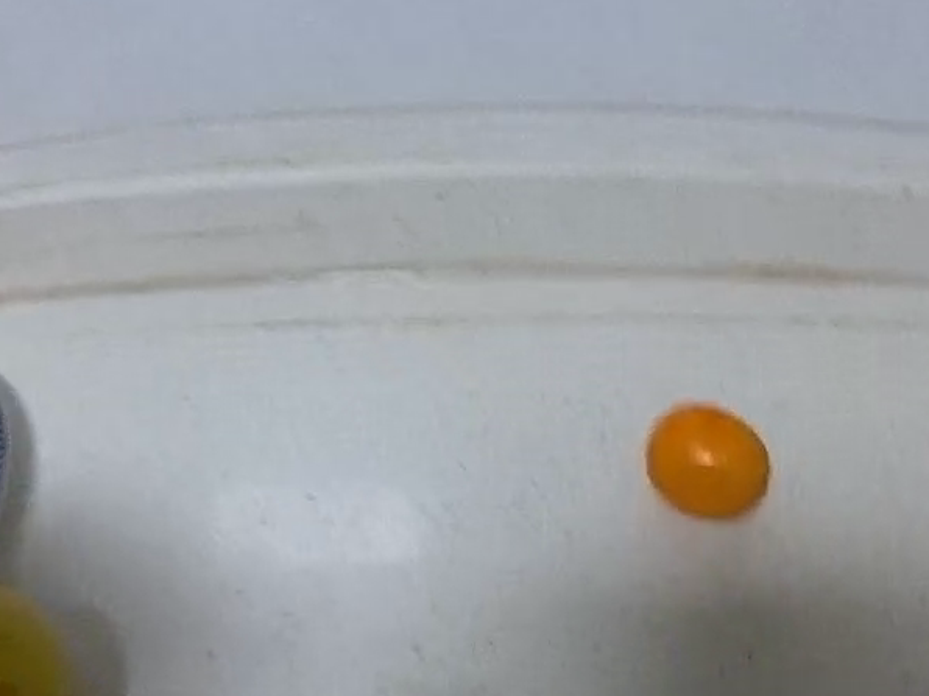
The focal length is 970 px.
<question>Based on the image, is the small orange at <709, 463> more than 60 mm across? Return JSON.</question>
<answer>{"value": false}</answer>
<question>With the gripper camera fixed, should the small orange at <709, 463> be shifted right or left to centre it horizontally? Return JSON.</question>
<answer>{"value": "left"}</answer>
